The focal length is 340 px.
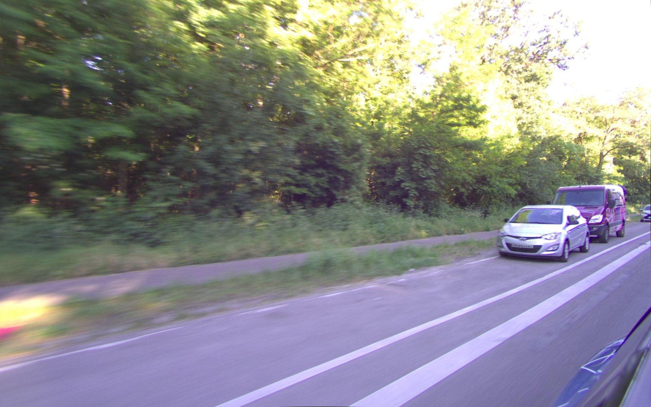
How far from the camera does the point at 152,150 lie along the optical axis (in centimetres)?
1029

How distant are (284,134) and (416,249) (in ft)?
16.0

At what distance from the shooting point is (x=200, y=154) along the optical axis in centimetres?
873

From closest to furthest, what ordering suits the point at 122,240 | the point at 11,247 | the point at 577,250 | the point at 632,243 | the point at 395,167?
1. the point at 11,247
2. the point at 122,240
3. the point at 577,250
4. the point at 632,243
5. the point at 395,167

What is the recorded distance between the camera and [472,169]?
20.6 metres

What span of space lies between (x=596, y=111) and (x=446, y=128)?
41.0 m

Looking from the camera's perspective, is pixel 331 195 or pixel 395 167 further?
pixel 395 167

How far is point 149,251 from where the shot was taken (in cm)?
784

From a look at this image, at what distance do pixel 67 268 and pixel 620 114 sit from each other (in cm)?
5556

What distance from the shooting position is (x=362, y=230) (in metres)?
12.2

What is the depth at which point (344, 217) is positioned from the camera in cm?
1257

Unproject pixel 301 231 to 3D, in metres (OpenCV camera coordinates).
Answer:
(-0.62, 0.97, 10.54)

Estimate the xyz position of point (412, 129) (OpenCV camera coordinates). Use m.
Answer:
(4.26, -3.14, 15.65)

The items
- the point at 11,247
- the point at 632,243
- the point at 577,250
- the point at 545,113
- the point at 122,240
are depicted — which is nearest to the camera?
the point at 11,247

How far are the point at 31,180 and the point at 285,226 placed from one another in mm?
7223

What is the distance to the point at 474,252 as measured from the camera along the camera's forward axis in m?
10.5

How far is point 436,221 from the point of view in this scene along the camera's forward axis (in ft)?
54.1

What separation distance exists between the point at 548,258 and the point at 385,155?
8.84 metres

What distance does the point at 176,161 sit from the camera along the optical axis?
32.8ft

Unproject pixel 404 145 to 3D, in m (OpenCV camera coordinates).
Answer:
(4.41, -2.75, 17.81)

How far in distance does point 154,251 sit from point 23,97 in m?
4.59

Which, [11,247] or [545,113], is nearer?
[11,247]

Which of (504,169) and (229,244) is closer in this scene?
(229,244)
